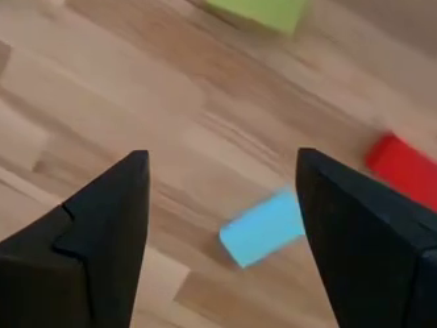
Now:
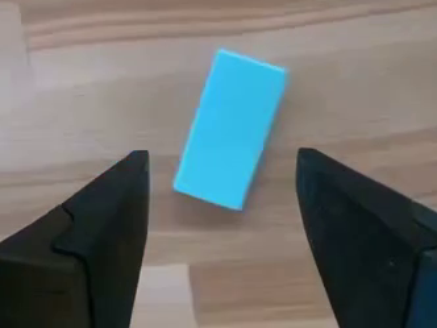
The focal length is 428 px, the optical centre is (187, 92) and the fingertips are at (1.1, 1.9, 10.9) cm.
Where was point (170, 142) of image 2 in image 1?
[230, 212]
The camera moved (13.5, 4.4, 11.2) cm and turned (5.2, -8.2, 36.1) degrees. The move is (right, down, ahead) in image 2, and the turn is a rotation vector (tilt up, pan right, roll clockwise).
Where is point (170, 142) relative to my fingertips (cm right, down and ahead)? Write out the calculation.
Match in image 1: (230, 212)
Lens distortion: small
Corrected for the turn = (230, 212) rotated by (-5.2, 8.2, -36.1) degrees = (371, 186)
Disparity in x = 371 - 170 = 201 px
Pixels from centre = 371 - 187 = 184 px
Depth = (focal length * move right - pixels from centre * move ahead) / disparity = (428 * 13.5 - 184 * 11.2) / 201 = (5778 - 2060.8) / 201 = 3717.2 / 201 = 18.5 cm
Right of the camera = (x - centre x) * depth / focal length = (170 - 187) * 18.5 / 428 = -0.7 cm
Down from the camera = (y - centre y) * depth / focal length = (142 - 92) * 18.5 / 428 = 2.2 cm
Offset = (right, down, depth) - fingertips = (-0.7, 2.2, 18.5) - (1.1, 1.9, 10.9) = (-1.8, 0.3, 7.6) cm
If I closed now, would that point be between the fingertips? no
